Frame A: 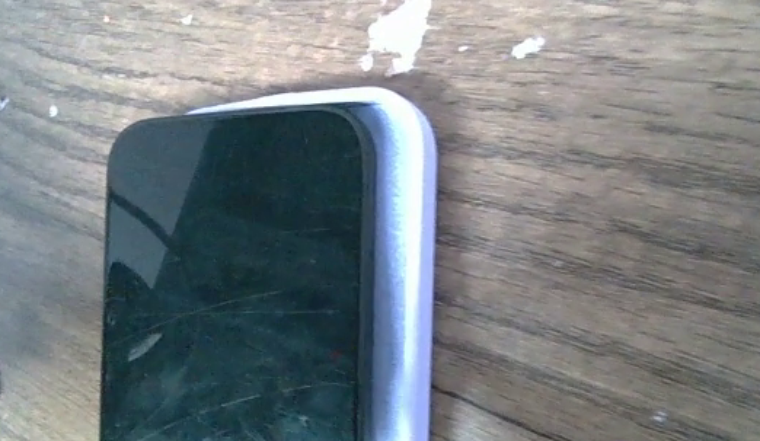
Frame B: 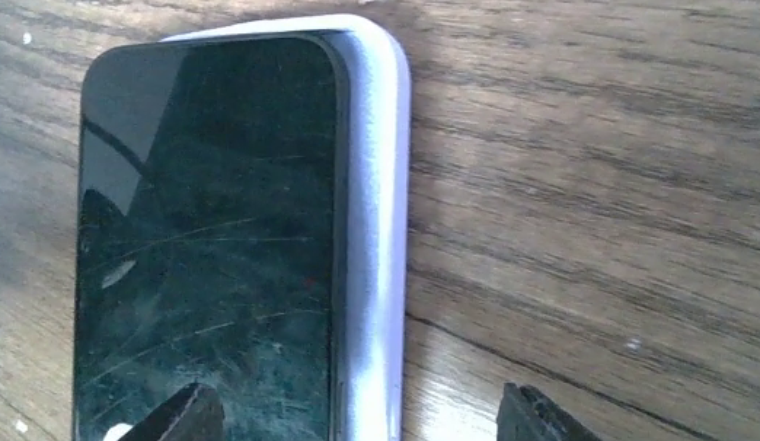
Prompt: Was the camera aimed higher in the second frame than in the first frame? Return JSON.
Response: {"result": "no"}

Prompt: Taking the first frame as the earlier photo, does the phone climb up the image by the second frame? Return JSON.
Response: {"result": "yes"}

